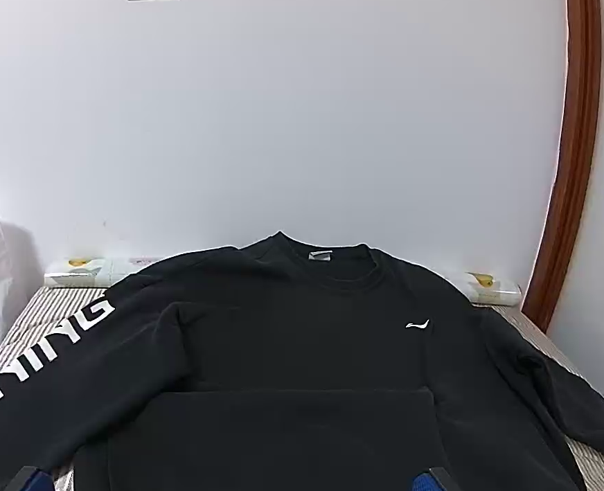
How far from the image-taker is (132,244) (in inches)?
26.06

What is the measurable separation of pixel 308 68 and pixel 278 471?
54.3 cm

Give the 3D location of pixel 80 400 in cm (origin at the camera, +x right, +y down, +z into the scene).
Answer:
(-22.3, 15.0, 36.8)

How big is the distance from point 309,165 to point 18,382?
508 millimetres

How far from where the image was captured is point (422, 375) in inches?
19.67

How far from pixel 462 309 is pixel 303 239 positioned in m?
0.283

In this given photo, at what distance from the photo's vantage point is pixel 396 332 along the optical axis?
59.1cm

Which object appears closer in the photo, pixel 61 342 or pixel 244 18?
pixel 61 342

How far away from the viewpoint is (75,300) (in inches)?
22.81

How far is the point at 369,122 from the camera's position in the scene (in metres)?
0.649

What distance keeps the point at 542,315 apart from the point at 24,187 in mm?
1003

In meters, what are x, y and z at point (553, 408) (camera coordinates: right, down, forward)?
(0.326, 0.179, 0.445)

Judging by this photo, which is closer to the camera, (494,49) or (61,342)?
(61,342)

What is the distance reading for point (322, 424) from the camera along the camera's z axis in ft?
1.238

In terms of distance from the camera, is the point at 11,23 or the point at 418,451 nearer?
the point at 418,451

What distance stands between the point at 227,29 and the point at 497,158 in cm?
47.9

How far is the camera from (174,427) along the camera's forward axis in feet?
1.160

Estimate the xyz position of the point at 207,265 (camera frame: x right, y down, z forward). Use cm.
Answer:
(-14.1, 2.9, 62.8)

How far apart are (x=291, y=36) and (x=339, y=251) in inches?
13.83

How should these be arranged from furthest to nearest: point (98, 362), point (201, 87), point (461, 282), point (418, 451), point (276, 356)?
1. point (461, 282)
2. point (201, 87)
3. point (276, 356)
4. point (98, 362)
5. point (418, 451)

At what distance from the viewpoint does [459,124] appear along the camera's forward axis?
659mm

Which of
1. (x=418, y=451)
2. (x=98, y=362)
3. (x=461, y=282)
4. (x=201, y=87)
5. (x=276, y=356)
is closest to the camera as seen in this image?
(x=418, y=451)

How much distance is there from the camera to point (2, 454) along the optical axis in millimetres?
286
